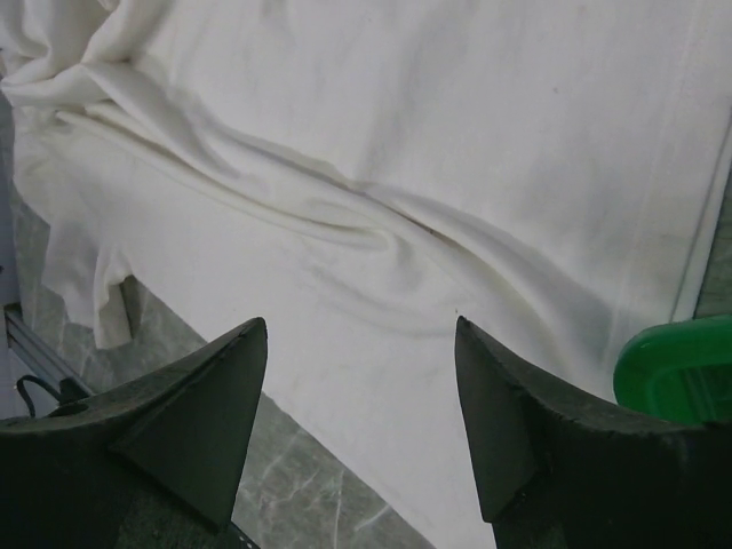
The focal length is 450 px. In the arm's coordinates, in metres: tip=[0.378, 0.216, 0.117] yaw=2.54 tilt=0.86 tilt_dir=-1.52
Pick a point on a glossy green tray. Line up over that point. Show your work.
Glossy green tray: at (675, 368)
Where the gripper would land: (476, 273)
Gap right in the picture ≈ 0.087 m
Gap up in the picture ≈ -0.009 m
Picture right, in the arm's axes = (cos(yaw), sin(yaw)) = (cos(2.54), sin(2.54)) = (-0.824, 0.566)
Picture up, in the arm's axes = (-sin(yaw), cos(yaw)) = (-0.566, -0.824)
Move = gap right × picture right + gap up × picture up = 0.087 × (-0.824, 0.566) + (-0.009) × (-0.566, -0.824) = (-0.067, 0.057) m
Goal = tip + move = (0.378, 0.216) + (-0.067, 0.057) = (0.311, 0.273) m
Length of the move = √((-0.067)² + 0.057²) = 0.088 m
Lined up already (within 0.02 m)? 0.088 ≥ 0.02, so no
